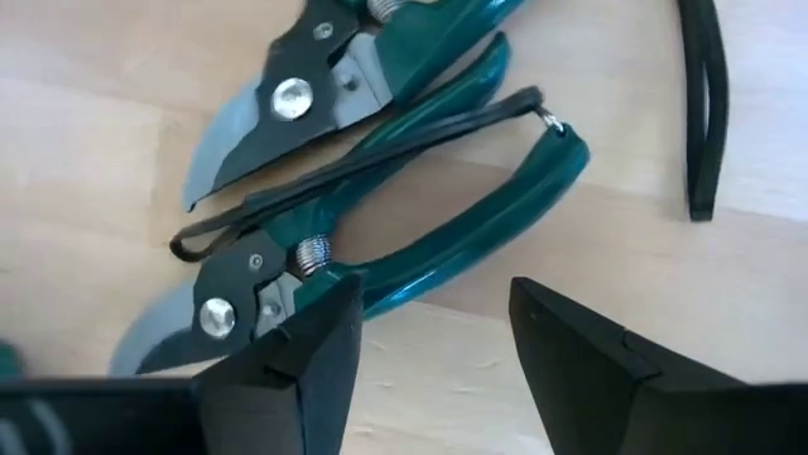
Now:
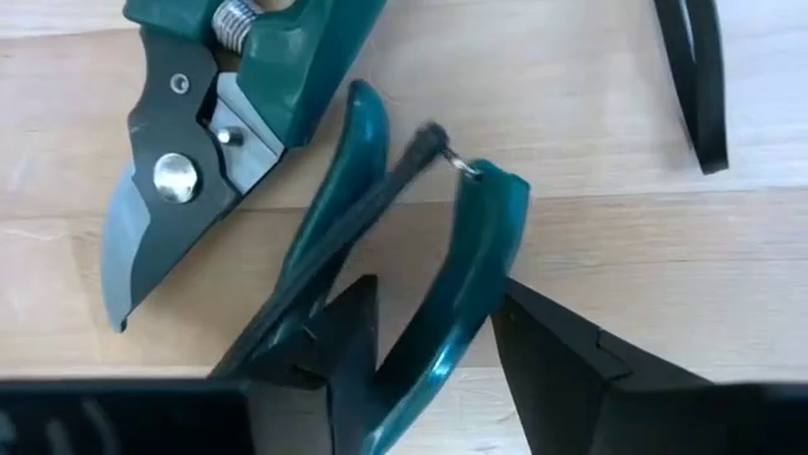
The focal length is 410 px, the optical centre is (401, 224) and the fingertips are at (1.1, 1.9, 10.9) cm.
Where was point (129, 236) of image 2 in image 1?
[232, 133]
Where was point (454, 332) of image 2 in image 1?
[452, 259]
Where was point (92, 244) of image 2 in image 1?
[178, 134]
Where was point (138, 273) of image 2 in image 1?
[227, 165]
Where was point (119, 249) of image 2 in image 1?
[219, 142]
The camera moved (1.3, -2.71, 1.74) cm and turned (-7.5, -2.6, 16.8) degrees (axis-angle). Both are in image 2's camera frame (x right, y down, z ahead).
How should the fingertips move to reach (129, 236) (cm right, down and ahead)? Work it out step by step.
Same point in image 1: (232, 133)
Lens distortion: small
Without the rotation = (232, 133) rotated by (7.5, 2.6, -16.8) degrees = (222, 129)
Disparity in y = 129 - 236 = -107 px
Pixels from centre = 129 - 224 = -95 px
Depth = (focal length · move down - pixels from centre · move ahead) / disparity = (410 · (-2.71) - (-95) · 1.74) / (-107) = (-1111.1 - (-165.3)) / (-107) = -945.8 / (-107) = 8.8 cm
Right of the camera = (x - centre x) · depth / focal length = (129 - 401) · 8.8 / 410 = -5.8 cm
Down from the camera = (y - centre y) · depth / focal length = (236 - 224) · 8.8 / 410 = 0.3 cm
Offset = (right, down, depth) - fingertips = (-5.8, 0.3, 8.8) - (1.1, 1.9, 10.9) = (-6.9, -1.6, -2.1) cm
Between the fingers? no
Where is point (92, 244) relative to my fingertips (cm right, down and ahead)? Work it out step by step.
Same point in image 1: (178, 134)
Lens distortion: small
Without the rotation = (178, 134) rotated by (7.5, 2.6, -16.8) degrees = (172, 147)
Disparity in y = 147 - 244 = -97 px
Pixels from centre = 147 - 224 = -77 px
Depth = (focal length · move down - pixels from centre · move ahead) / disparity = (410 · (-2.71) - (-77) · 1.74) / (-97) = (-1111.1 - (-133.98)) / (-97) = -977.12 / (-97) = 10.1 cm
Right of the camera = (x - centre x) · depth / focal length = (92 - 401) · 10.1 / 410 = -7.6 cm
Down from the camera = (y - centre y) · depth / focal length = (244 - 224) · 10.1 / 410 = 0.5 cm
Offset = (right, down, depth) - fingertips = (-7.6, 0.5, 10.1) - (1.1, 1.9, 10.9) = (-8.7, -1.4, -0.8) cm
Between the fingers? no
